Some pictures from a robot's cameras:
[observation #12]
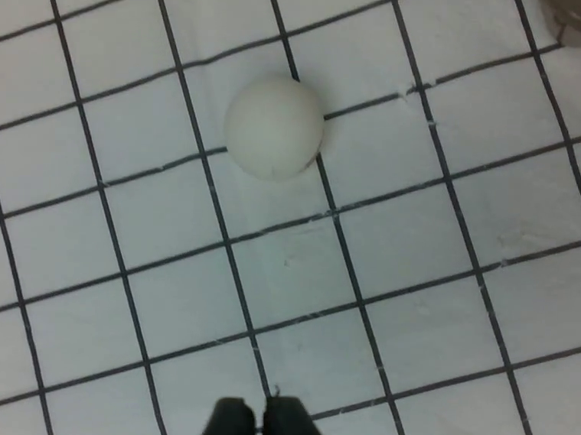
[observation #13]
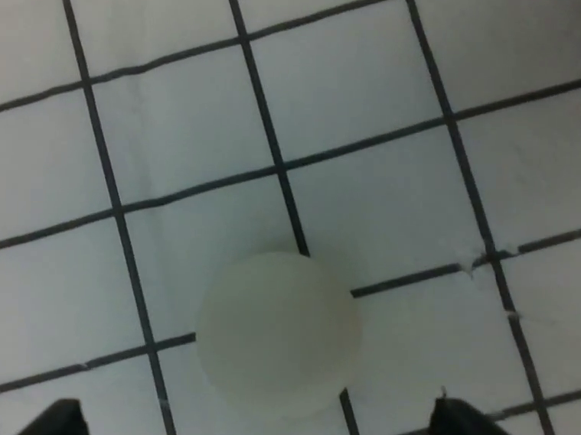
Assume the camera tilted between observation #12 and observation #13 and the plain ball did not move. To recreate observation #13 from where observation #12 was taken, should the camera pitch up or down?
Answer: up
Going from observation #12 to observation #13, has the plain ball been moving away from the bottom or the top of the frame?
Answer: the top
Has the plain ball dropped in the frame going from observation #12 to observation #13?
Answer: yes
